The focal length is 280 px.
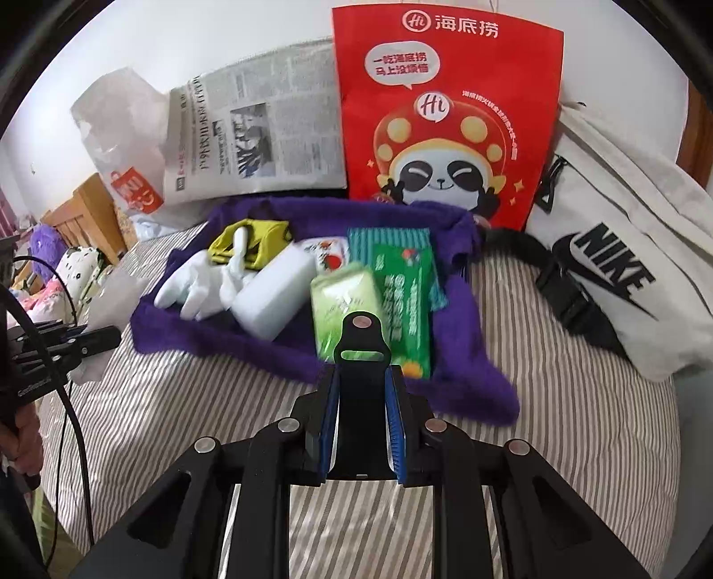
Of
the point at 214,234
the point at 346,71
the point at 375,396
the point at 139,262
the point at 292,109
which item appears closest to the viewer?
the point at 375,396

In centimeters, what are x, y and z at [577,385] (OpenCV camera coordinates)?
(19.9, 7.7, 18.7)

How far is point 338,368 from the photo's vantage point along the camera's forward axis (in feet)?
0.389

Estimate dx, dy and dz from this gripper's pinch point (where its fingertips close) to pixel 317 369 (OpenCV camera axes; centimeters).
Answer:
(-3.3, 1.2, 6.2)

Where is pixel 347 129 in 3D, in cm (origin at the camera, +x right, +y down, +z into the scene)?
(-1.7, -19.5, 26.4)

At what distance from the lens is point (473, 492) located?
0.051 meters

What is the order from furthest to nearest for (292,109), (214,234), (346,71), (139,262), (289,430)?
(139,262)
(214,234)
(292,109)
(346,71)
(289,430)

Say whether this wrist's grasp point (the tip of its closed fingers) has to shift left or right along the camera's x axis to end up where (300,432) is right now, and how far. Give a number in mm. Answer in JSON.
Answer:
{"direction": "left", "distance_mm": 20}

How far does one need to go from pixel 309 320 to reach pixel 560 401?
0.796 feet

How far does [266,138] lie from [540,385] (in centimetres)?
40.5

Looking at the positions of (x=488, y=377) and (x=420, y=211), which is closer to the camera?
(x=488, y=377)

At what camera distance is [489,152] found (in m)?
0.231

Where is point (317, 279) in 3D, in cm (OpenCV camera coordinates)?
(-3.7, -2.0, 22.4)

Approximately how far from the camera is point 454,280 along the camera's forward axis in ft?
0.773

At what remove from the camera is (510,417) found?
17.4 cm

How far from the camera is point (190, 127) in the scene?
27.5 centimetres

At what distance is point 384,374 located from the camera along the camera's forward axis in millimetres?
121

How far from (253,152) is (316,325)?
0.844 feet

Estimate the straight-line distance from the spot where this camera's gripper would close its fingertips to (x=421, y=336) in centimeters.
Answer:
9.5

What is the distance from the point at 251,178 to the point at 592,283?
0.433m

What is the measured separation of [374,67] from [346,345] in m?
0.267

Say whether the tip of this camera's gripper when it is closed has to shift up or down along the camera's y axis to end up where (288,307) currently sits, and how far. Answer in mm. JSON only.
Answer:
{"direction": "up", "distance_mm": 32}

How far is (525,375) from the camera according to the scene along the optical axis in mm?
204

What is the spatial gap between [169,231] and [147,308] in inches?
9.07

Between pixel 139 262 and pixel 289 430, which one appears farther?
pixel 139 262

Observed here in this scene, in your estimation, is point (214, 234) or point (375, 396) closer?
point (375, 396)

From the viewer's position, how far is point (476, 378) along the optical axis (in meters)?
0.172
